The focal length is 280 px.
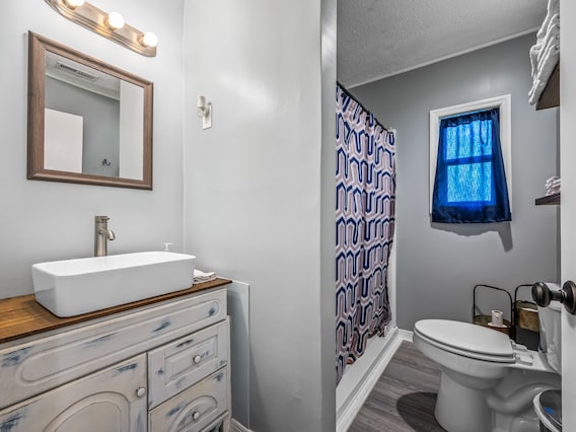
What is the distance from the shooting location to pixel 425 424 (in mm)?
1600

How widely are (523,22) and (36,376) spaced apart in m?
3.33

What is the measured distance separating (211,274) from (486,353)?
144 centimetres

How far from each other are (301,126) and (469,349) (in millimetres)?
1412

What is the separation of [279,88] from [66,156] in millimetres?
1033

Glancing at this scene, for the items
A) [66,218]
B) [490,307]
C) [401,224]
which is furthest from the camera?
[401,224]

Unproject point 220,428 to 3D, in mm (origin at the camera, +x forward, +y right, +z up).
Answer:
(1302, -324, -1012)

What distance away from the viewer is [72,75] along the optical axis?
125cm

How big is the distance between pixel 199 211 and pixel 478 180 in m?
2.19

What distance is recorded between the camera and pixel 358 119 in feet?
6.07

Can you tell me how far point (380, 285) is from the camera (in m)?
2.43

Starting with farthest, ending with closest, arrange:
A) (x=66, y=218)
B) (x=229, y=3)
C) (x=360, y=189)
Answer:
(x=360, y=189) → (x=229, y=3) → (x=66, y=218)

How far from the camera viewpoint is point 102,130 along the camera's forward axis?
1.35 m

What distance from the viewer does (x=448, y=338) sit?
1.59 metres

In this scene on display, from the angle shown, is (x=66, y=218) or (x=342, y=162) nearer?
(x=66, y=218)

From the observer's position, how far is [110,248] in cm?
138

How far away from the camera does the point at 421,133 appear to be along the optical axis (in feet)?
8.46

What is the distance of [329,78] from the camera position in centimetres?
122

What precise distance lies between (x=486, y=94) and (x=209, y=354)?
2733mm

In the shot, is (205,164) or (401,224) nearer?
(205,164)

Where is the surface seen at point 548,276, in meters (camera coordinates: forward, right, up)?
(2.07, 1.87, -0.43)

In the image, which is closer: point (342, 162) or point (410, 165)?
point (342, 162)

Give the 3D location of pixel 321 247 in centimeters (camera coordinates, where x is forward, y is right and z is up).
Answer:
(119, 14, -14)
